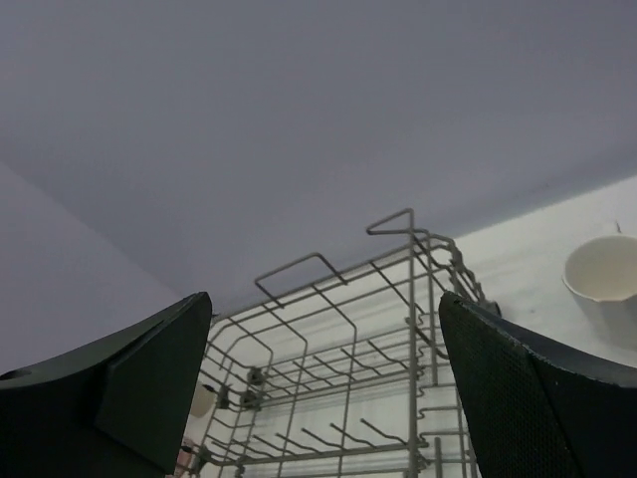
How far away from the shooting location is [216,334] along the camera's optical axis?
3.171 ft

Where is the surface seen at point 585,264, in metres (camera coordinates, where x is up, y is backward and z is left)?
(-0.020, -0.400, -0.267)

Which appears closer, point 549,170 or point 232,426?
point 549,170

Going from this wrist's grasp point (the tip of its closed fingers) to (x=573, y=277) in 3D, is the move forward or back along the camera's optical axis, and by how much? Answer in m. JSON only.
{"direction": "forward", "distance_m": 0.241}

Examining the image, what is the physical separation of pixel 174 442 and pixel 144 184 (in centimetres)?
78.3

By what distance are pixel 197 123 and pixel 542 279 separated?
59.8cm

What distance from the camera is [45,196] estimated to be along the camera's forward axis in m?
0.874

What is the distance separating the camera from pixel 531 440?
0.082m

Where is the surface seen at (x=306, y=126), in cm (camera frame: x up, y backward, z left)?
(19.2, -63.7, 3.3)

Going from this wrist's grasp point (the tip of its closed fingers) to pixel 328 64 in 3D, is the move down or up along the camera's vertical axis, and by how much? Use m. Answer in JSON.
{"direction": "up", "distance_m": 0.277}

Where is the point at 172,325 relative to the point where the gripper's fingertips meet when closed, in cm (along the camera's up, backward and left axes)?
(-0.5, 3.7, 4.3)

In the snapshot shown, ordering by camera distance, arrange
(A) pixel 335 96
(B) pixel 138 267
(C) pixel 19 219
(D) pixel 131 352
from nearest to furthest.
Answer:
(D) pixel 131 352 → (A) pixel 335 96 → (C) pixel 19 219 → (B) pixel 138 267

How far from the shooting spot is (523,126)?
56.7 centimetres

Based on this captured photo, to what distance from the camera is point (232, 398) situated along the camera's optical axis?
30.29 inches

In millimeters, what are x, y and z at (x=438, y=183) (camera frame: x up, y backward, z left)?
(104, -662, -190)

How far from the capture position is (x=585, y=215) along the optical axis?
0.565 meters

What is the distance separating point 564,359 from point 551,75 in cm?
55.6

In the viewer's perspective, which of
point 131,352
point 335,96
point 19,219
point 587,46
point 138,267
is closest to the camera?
point 131,352

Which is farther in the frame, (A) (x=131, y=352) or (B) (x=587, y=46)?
(B) (x=587, y=46)

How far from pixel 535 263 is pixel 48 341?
920 millimetres

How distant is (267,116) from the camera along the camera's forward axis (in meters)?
0.638

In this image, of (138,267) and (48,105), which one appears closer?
(48,105)

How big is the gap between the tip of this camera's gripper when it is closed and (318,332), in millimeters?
631

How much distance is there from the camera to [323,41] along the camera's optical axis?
540 mm

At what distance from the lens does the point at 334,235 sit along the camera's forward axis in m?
0.797

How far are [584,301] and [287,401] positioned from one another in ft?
1.639

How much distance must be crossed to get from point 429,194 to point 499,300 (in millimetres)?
218
